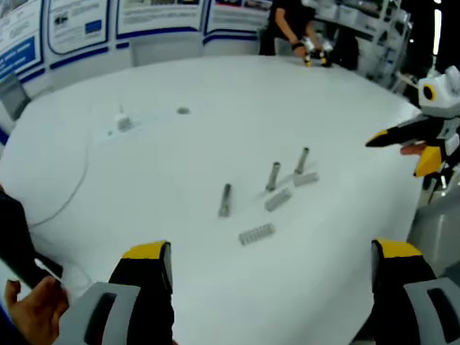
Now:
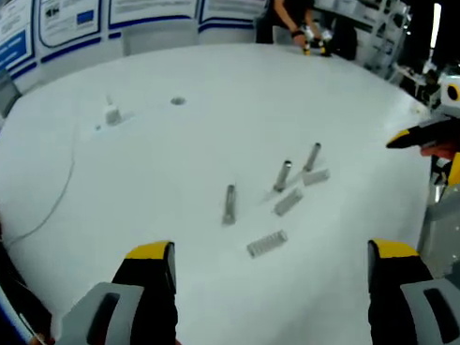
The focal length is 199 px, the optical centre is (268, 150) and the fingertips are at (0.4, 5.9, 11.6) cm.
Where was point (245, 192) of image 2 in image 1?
[241, 191]
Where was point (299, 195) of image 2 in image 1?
[288, 194]
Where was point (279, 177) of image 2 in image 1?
[270, 178]
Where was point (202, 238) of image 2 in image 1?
[201, 229]
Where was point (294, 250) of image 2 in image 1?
[282, 243]
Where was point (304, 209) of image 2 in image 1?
[292, 206]
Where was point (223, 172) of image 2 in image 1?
[222, 173]
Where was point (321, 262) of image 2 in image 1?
[306, 252]
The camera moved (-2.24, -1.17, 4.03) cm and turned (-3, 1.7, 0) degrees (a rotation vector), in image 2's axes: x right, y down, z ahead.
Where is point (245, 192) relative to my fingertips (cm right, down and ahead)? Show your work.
In image 1: (241, 191)
Lens distortion: small
Corrected for the turn = (241, 191) rotated by (3, -1.7, 0) degrees = (235, 180)
Shift in y = 180 - 192 = -12 px
Pixels from centre = 180 - 150 = 30 px
Depth = (focal length * move down - pixels from centre * move ahead) / shift = (199 * (-1.17) - 30 * 4.03) / (-12) = (-232.83 - 120.9) / (-12) = -353.73 / (-12) = 29.5 cm
Right of the camera ~ -3.5 cm
Down from the camera ~ 6.4 cm
From the fingertips = (right, down, depth) - fingertips = (-3.5, 6.4, 29.5) - (0.4, 5.9, 11.6) = (-3.9, 0.5, 17.9) cm
Would closing now pinch that exact spot? no
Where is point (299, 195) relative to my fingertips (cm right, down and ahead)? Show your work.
In image 1: (288, 194)
Lens distortion: small
Corrected for the turn = (288, 194) rotated by (3, -1.7, 0) degrees = (282, 183)
Shift in x = 282 - 299 = -17 px
Pixels from centre = 282 - 268 = 14 px
Depth = (focal length * move right - pixels from centre * move ahead) / shift = (199 * (-2.24) - 14 * 4.03) / (-17) = (-445.76 - 56.42) / (-17) = -502.18 / (-17) = 29.5 cm
Right of the camera = (x - centre x) * depth / focal length = (299 - 268) * 29.5 / 199 = 4.6 cm
Down from the camera = (y - centre y) * depth / focal length = (195 - 150) * 29.5 / 199 = 6.7 cm
From the fingertips = (right, down, depth) - fingertips = (4.6, 6.7, 29.5) - (0.4, 5.9, 11.6) = (4.2, 0.8, 17.9) cm
Would closing now pinch that exact spot? no
